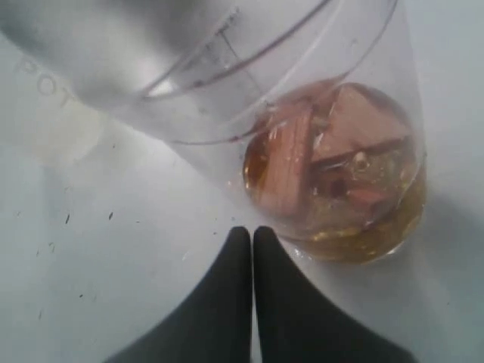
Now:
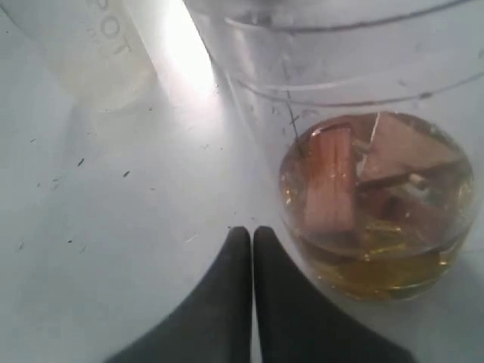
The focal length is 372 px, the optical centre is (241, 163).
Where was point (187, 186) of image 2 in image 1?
[167, 208]
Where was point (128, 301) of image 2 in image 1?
[147, 331]
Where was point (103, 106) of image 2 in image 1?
[70, 157]
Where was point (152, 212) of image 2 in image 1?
[144, 243]
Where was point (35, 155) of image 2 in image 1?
[25, 225]
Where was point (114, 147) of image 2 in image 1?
[93, 194]
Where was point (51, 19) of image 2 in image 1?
out of view
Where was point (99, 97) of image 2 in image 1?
[63, 151]
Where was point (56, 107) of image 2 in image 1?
[29, 172]
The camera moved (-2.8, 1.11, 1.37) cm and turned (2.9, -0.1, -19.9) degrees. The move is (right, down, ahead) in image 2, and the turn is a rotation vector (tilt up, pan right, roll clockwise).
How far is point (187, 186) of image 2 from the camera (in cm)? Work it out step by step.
Same point in image 1: (167, 208)
Lens distortion: small
With the camera's turn undone = (167, 208) rotated by (-2.9, 0.1, 19.9) degrees = (153, 199)
Disparity in x = 153 - 187 = -34 px
Pixels from centre = 153 - 241 = -88 px
Depth = (focal length * move right - pixels from centre * move ahead) / disparity = (372 * (-2.8) - (-88) * 1.37) / (-34) = (-1041.6 - (-120.56)) / (-34) = -921.04 / (-34) = 27.1 cm
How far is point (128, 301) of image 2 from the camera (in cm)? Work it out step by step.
Same point in image 1: (147, 331)
Lens distortion: small
With the camera's turn undone = (147, 331) rotated by (-2.9, 0.1, 19.9) degrees = (90, 310)
Disparity in x = 90 - 128 = -38 px
Pixels from centre = 90 - 241 = -151 px
Depth = (focal length * move right - pixels from centre * move ahead) / disparity = (372 * (-2.8) - (-151) * 1.37) / (-38) = (-1041.6 - (-206.87)) / (-38) = -834.73 / (-38) = 22.0 cm
